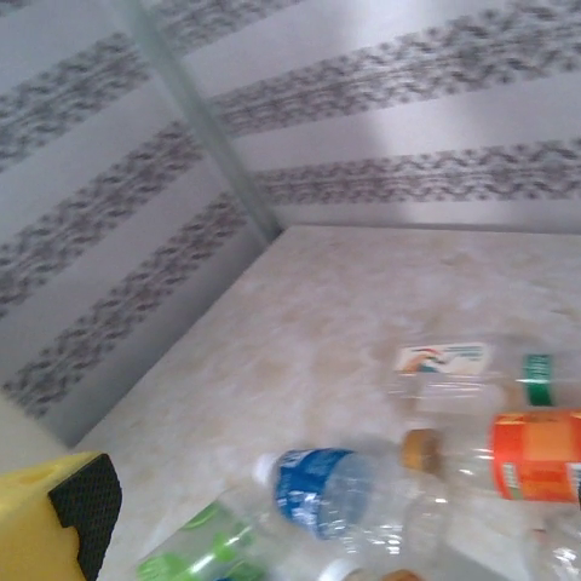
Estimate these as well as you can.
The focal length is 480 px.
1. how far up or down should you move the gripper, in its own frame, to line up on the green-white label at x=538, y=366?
Down: 12.7 cm.
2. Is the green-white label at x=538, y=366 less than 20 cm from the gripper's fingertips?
Nope.
